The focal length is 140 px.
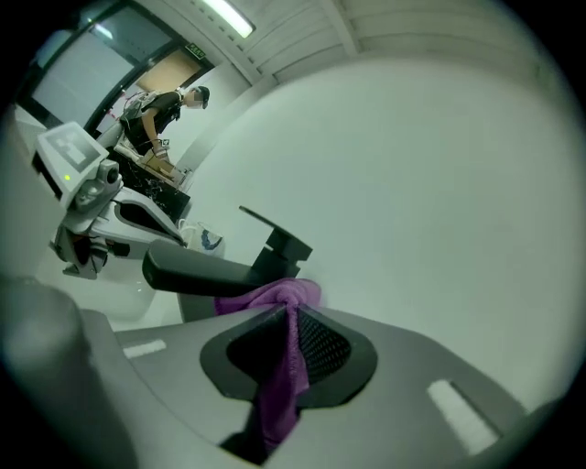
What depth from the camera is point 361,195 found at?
20.2 centimetres

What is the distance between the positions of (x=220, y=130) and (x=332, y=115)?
1.66 meters

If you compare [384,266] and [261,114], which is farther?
[261,114]

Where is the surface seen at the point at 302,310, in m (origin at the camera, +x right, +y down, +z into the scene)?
(0.006, 0.060, 0.098)

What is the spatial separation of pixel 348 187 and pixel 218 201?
1.490ft

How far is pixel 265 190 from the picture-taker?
33.9 cm

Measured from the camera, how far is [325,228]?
213 millimetres

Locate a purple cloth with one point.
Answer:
(280,403)

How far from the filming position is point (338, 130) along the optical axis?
0.977 feet

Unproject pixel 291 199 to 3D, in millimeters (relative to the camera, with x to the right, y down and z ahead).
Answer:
(-5, -71, 278)

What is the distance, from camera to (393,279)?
139 mm

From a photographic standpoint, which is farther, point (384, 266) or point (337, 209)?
point (337, 209)

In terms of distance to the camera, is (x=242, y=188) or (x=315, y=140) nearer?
(x=315, y=140)

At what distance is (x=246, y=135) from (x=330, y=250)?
850 millimetres

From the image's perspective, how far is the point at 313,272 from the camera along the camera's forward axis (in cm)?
19.3

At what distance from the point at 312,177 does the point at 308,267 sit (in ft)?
0.60

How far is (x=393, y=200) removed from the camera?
0.566 feet

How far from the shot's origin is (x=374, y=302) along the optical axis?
0.14m
